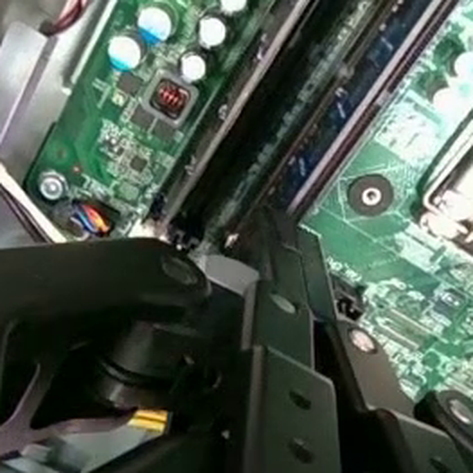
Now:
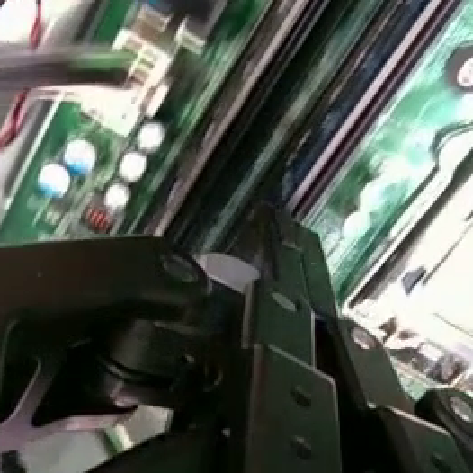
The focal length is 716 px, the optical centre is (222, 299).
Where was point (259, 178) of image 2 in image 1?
[343, 55]
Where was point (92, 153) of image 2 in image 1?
[167, 22]
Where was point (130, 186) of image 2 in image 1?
[208, 55]
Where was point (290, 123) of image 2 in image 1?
out of view
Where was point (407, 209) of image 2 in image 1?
out of view
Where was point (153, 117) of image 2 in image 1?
out of view
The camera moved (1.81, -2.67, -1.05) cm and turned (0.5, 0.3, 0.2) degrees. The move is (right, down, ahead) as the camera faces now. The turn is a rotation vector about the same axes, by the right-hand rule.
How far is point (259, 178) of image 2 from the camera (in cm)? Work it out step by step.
In image 1: (343, 55)
Lens distortion: small
Without the rotation = (343, 55) rotated by (-0.5, -0.3, -0.2) degrees = (338, 62)
Disparity in y = 62 - 178 = -116 px
Pixels from centre = 62 - 299 = -237 px
Depth = (focal length · move down - pixels from centre · move ahead) / disparity = (716 · (-2.67) - (-237) · (-1.05)) / (-116) = (-1911.72 - 248.85) / (-116) = -2160.57 / (-116) = 18.6 cm
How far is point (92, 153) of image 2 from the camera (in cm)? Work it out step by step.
In image 1: (167, 22)
Lens distortion: small
Without the rotation = (167, 22) rotated by (-0.5, -0.3, -0.2) degrees = (162, 29)
Disparity in y = 29 - 153 = -124 px
Pixels from centre = 29 - 299 = -270 px
Depth = (focal length · move down - pixels from centre · move ahead) / disparity = (716 · (-2.67) - (-270) · (-1.05)) / (-124) = (-1911.72 - 283.5) / (-124) = -2195.22 / (-124) = 17.7 cm
